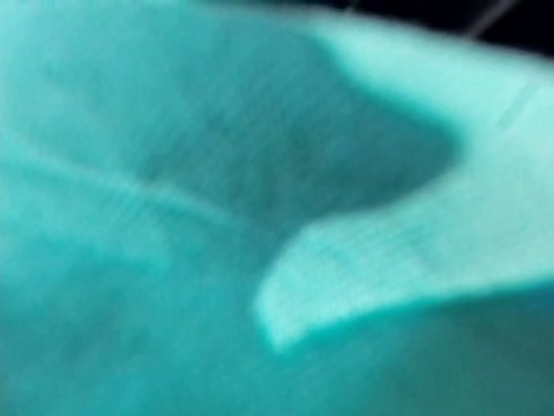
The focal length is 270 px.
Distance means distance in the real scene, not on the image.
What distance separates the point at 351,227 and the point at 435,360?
0.045m

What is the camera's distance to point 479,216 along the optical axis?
84 millimetres

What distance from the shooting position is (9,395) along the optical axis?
73 millimetres

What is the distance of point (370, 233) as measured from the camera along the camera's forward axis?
0.299 ft

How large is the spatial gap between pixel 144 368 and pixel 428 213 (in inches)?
3.96

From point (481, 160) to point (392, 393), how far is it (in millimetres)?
72

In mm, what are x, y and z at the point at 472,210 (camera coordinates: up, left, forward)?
(4, -58, 84)

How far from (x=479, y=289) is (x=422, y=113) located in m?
0.057

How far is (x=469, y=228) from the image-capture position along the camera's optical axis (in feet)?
0.277

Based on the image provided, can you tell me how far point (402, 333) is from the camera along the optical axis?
0.084m

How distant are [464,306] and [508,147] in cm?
4.9

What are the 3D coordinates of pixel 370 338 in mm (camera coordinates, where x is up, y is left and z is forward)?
(-36, -27, 85)

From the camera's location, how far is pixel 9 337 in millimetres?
80

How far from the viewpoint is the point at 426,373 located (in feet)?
0.253

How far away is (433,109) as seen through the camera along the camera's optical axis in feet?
0.259

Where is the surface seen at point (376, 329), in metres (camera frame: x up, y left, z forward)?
(-0.033, -0.029, 0.086)

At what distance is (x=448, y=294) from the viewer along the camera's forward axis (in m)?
0.087
